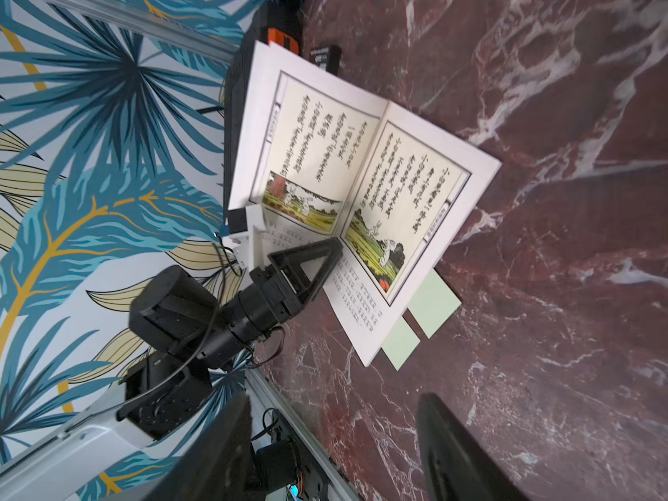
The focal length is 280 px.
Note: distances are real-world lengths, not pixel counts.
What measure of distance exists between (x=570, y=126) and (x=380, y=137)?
189 millimetres

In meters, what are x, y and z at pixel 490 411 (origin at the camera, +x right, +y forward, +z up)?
(0.130, 0.236, -0.125)

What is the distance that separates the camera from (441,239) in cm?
27.2

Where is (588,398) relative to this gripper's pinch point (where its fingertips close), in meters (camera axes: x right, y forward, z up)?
(0.165, 0.089, -0.040)

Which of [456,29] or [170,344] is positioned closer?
[456,29]

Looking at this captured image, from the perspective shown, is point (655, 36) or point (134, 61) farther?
point (134, 61)

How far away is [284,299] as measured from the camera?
0.298m

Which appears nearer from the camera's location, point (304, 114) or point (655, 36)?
point (655, 36)

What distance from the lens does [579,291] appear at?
188 mm

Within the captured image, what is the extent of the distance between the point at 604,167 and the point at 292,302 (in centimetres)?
26.2

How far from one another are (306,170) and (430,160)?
0.467 ft

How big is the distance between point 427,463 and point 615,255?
0.177 metres

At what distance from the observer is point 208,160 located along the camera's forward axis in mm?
683

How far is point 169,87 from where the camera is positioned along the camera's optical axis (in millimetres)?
628

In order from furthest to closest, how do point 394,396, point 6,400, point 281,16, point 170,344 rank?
point 6,400 → point 281,16 → point 394,396 → point 170,344

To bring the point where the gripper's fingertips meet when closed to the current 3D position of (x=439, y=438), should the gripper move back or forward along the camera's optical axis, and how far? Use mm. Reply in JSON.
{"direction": "back", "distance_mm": 18}

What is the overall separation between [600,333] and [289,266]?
252mm

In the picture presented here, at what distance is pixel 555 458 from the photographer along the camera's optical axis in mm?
200

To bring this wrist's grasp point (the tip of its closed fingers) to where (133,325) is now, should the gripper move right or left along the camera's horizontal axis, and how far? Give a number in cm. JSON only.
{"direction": "left", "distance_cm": 19.8}

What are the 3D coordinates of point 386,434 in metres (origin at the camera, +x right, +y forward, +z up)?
(0.062, 0.336, -0.202)

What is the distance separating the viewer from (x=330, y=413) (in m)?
0.434

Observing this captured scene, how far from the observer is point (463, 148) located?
0.253 m

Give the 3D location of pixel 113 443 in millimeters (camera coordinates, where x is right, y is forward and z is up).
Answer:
(-228, 291, -186)

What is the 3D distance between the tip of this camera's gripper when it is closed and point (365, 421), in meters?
0.316

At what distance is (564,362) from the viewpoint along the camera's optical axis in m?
0.195

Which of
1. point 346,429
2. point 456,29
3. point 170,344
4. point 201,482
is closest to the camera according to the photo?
point 201,482

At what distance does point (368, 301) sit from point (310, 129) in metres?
0.204
